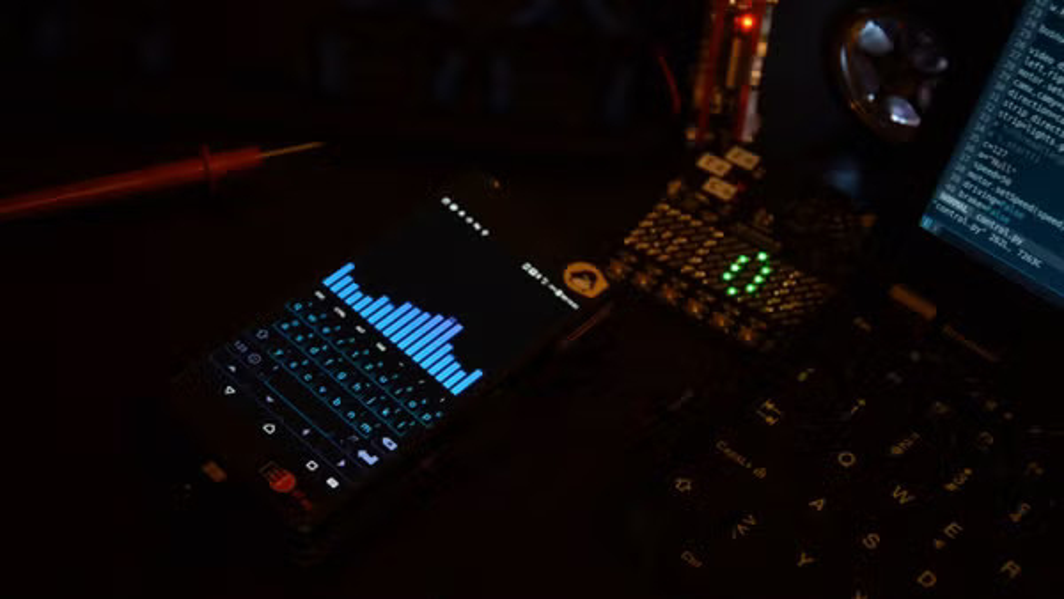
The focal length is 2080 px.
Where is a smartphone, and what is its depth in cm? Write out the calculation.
Position in the image: (378, 362)
Edge pixels: (219, 468), (584, 263)
Size in pixels = √((584 − 219)² + (468 − 263)²) = 419 px
True size ≈ 14.8 cm
Distance from the camera = focal length × true size ÷ size in pixels = 2080 × 14.8 ÷ 419 = 73.5 cm
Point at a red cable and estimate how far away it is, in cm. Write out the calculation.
Position in the image: (669, 82)
Edge pixels: (658, 48), (680, 112)
Size in pixels = √((680 − 658)² + (112 − 48)²) = 68 px
True size ≈ 2.7 cm
Distance from the camera = focal length × true size ÷ size in pixels = 2080 × 2.7 ÷ 68 = 82.6 cm
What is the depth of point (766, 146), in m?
0.840
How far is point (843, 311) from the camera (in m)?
0.770
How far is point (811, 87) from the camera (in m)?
0.858
